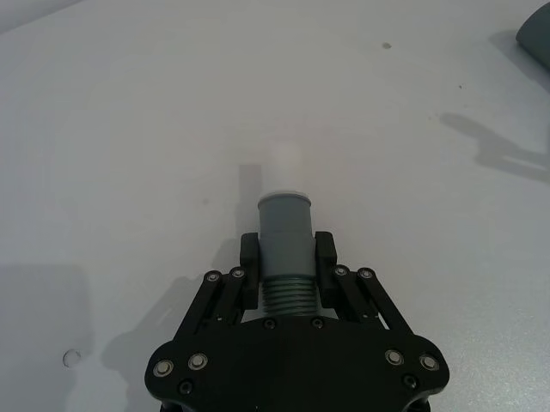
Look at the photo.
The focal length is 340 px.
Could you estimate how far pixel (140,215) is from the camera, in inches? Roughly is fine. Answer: 8 inches.
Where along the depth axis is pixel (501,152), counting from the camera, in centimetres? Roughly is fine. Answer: 21 centimetres.
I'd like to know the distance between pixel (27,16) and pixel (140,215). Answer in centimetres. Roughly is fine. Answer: 22 centimetres.
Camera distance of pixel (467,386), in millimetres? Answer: 149 millimetres.
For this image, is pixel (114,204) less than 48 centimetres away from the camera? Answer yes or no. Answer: Yes.
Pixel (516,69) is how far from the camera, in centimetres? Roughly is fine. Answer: 24 centimetres.
